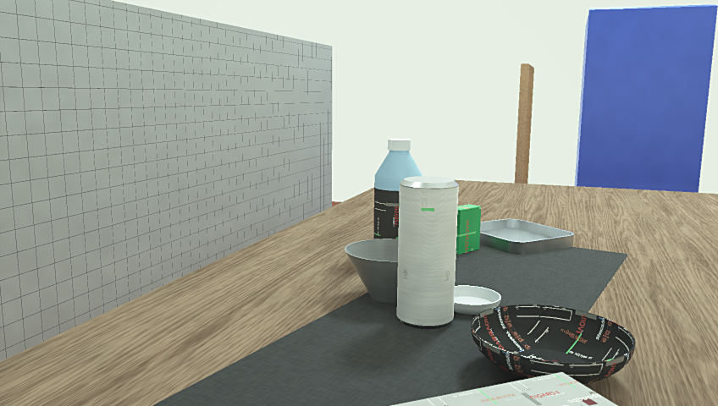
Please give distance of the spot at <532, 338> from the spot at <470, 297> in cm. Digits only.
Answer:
13.1
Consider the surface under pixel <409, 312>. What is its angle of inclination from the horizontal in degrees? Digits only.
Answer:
90
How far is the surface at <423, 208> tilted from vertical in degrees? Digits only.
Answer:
0
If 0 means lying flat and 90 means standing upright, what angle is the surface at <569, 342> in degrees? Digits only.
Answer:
33
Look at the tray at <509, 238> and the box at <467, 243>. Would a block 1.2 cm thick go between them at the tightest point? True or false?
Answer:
True.
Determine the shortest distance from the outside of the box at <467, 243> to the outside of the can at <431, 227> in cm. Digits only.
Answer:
23.0
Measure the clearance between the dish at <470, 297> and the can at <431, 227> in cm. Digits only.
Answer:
0.4
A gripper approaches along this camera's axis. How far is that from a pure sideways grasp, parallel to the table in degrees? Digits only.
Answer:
10
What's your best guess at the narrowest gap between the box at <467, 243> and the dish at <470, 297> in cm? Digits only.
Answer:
18.0
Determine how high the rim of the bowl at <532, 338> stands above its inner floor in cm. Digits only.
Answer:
2.9
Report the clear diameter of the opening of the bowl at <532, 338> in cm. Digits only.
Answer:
11.7
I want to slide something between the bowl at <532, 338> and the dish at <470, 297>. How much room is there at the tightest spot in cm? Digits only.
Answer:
6.4
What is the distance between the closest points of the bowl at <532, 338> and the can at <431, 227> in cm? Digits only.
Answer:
5.2
